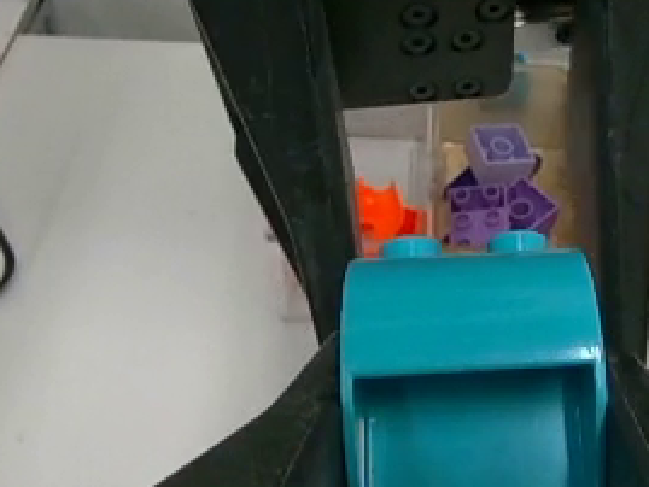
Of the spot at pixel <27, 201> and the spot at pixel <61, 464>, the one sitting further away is the spot at pixel <27, 201>.
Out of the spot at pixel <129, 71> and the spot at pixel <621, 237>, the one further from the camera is the spot at pixel <129, 71>.
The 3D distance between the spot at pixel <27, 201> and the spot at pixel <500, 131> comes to two hundred seventy-four millimetres.
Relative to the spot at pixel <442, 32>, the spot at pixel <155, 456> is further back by two hundred eighty millimetres.
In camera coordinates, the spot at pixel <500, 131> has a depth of five hundred fifty-eight millimetres.
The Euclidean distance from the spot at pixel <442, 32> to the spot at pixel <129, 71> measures five hundred twenty-one millimetres.
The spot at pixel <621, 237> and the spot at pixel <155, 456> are three hundred thirty-eight millimetres apart.
